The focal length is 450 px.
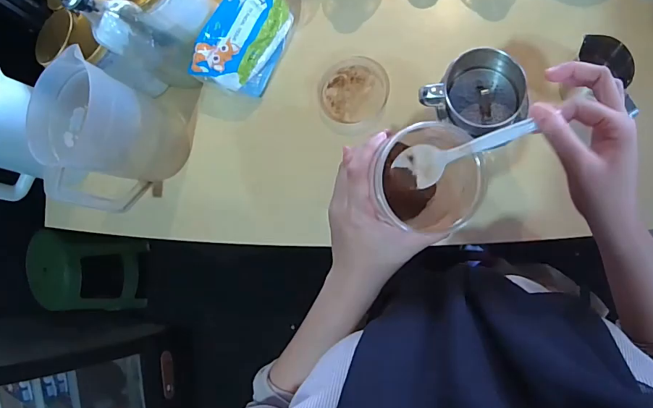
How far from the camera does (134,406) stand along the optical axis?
144.0 cm

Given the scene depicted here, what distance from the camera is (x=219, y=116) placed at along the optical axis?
24.68 inches

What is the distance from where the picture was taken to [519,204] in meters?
0.500

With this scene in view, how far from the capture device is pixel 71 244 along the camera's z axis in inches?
57.21

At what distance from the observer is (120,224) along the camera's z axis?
2.225ft

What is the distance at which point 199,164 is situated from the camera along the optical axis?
0.633 meters

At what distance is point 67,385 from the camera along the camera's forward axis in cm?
117.8

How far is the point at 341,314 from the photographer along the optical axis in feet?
1.394

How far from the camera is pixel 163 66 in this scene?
0.610 metres
